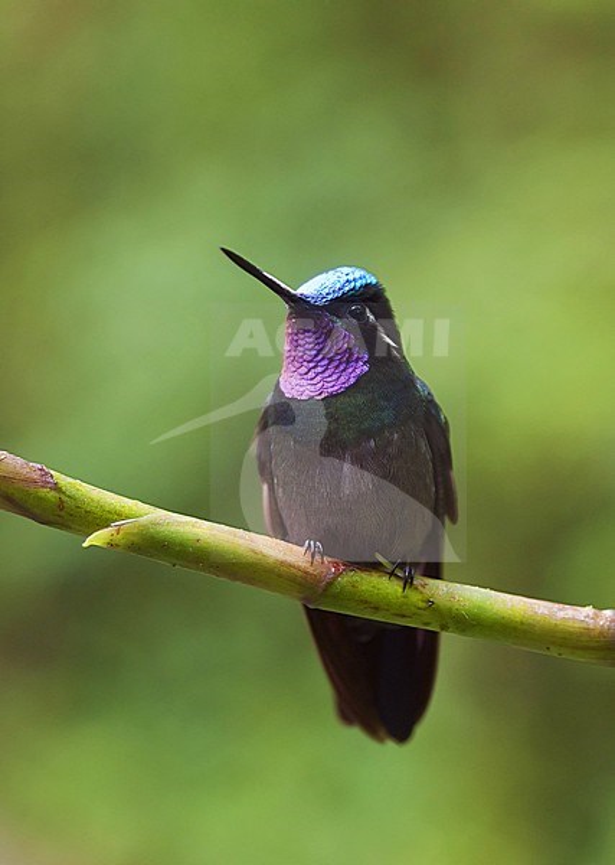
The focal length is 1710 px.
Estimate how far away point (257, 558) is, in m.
0.270
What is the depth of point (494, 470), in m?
0.449
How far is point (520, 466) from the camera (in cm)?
45.6
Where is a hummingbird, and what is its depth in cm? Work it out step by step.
Position in the image: (356, 482)
Opposite edges: (330, 270), (399, 741)
Size in pixels = √((399 - 330)² + (741 - 270)²) = 476 px
Physical size ≈ 9.0 cm
Depth = focal length · physical size / size in pixels = 1710 · 9.0 / 476 = 32.3 cm
